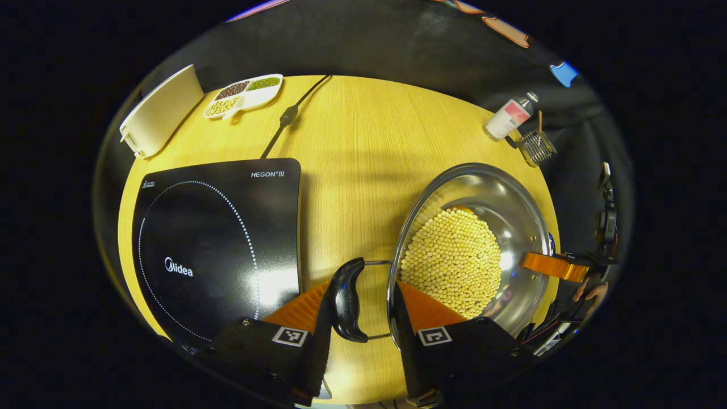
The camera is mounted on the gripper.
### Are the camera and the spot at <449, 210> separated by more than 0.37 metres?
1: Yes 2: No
2

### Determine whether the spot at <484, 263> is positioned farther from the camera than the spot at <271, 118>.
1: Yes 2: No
2

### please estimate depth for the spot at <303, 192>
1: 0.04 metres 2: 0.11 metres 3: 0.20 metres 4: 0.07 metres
3

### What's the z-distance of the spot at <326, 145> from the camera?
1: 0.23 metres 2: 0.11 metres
1

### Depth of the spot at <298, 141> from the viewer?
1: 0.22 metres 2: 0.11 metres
1

